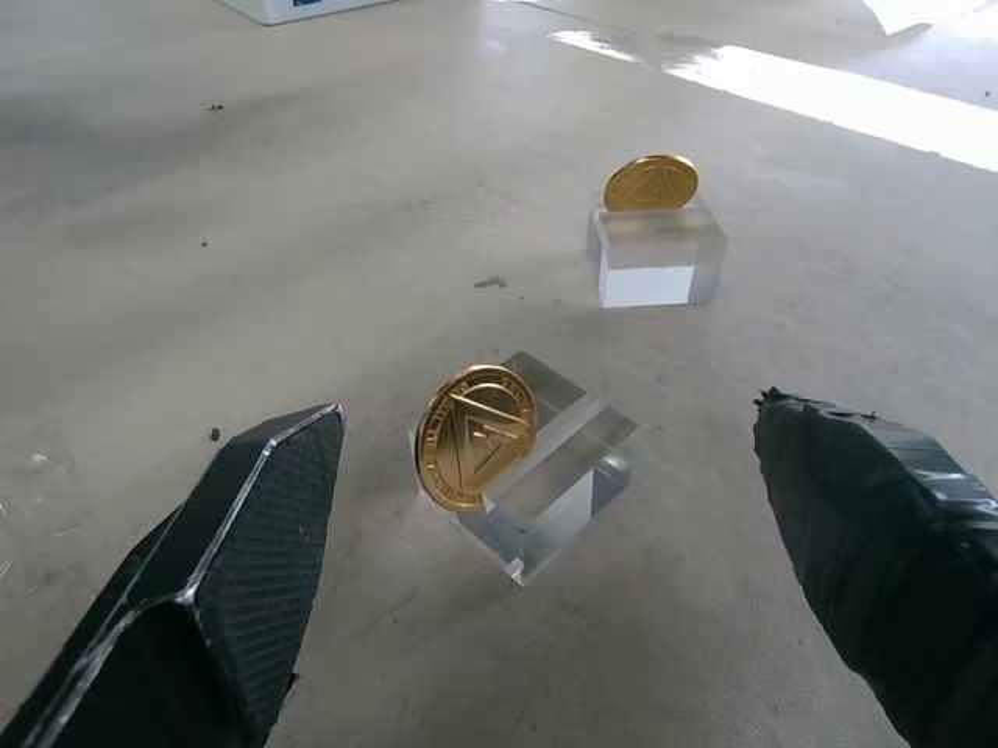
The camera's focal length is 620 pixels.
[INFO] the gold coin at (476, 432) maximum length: 0.026 m
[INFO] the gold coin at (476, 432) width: 0.018 m
